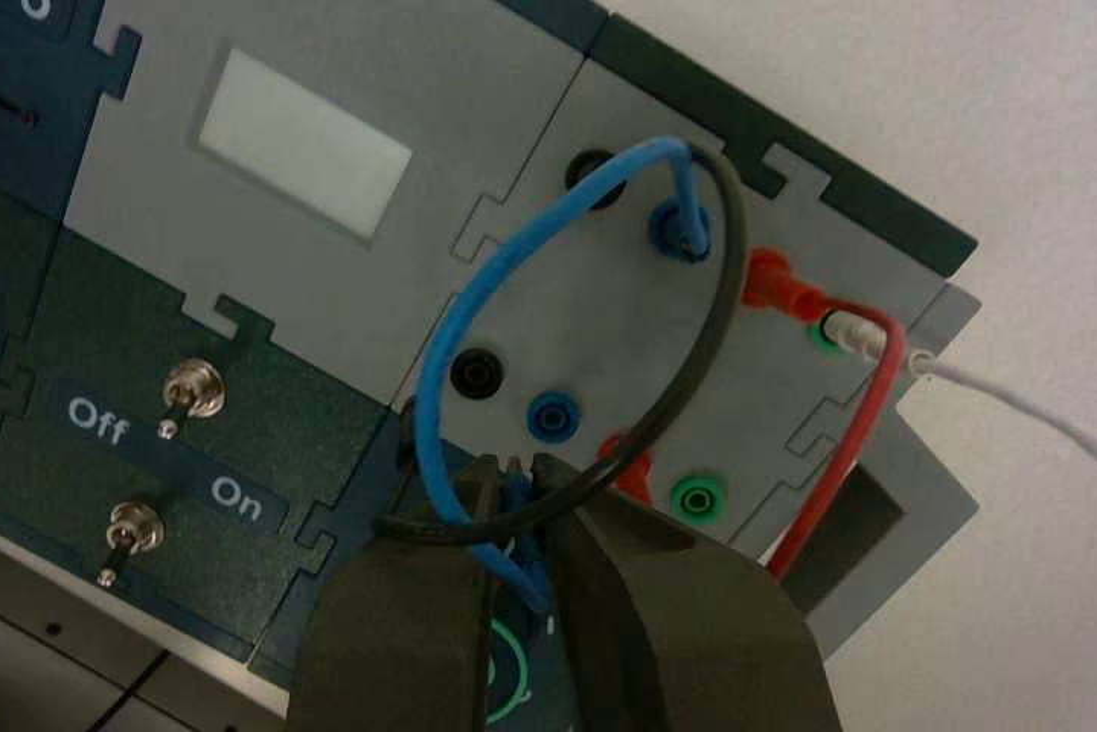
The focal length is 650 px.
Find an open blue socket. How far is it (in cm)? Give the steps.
Pixel: (552, 417)
Opposite edges: (527, 417), (581, 417)
Size in the image = 581 − 527 = 54 px
Physical size ≈ 1.4 cm
Distance from the camera = focal length × physical size / size in the image = 650 × 1.4 / 54 = 16.9 cm
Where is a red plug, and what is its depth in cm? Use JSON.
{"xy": [783, 288], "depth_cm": 13.3}
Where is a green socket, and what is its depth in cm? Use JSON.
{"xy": [697, 494], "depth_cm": 17.5}
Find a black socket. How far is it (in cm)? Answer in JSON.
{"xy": [476, 374], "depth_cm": 17.0}
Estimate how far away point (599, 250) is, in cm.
15.8
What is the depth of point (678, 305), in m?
0.16
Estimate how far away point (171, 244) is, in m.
0.17
